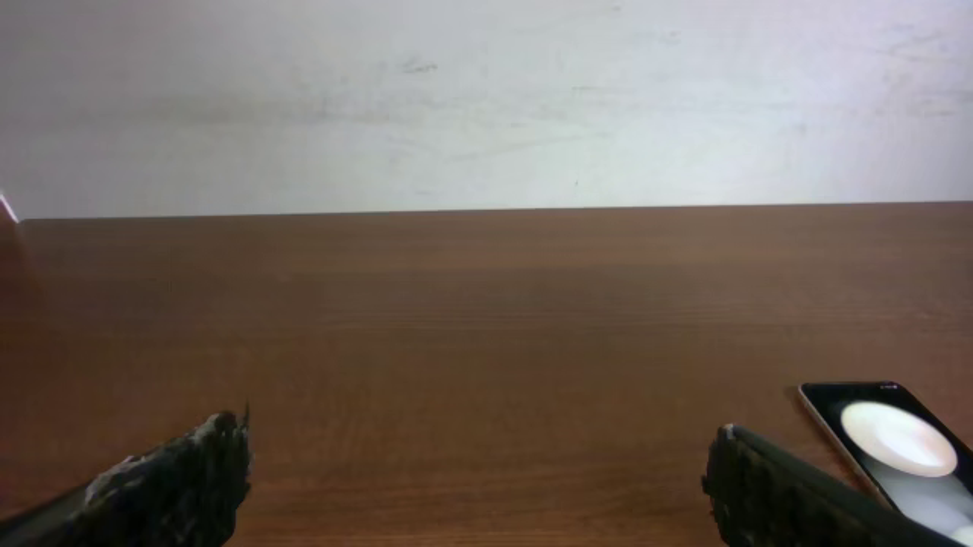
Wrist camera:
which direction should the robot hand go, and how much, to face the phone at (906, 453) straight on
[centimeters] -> 25.3 centimetres to the right; 15.4 centimetres down
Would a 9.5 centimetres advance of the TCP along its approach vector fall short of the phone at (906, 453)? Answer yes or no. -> yes
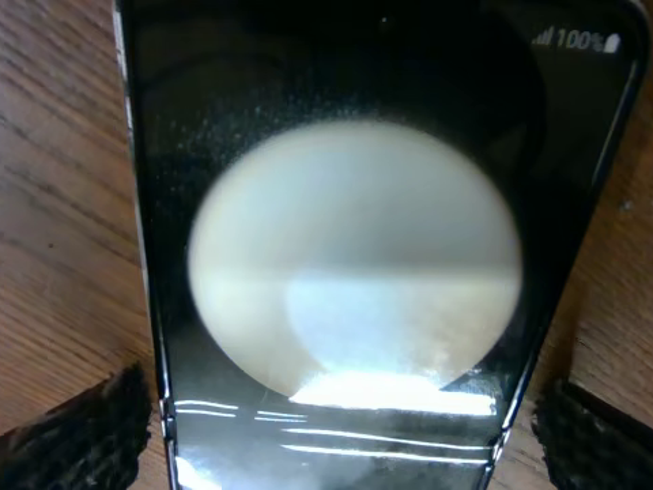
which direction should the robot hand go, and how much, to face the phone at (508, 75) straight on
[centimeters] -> 2.4 centimetres to the right; 6.6 centimetres up
